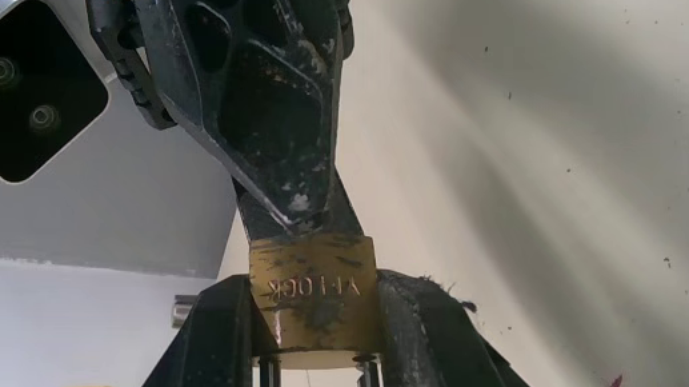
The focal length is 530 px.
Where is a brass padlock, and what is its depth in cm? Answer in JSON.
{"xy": [315, 296], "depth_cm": 8.9}
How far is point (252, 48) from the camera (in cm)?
7.8
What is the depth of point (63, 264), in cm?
76.8
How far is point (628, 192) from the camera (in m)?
0.149
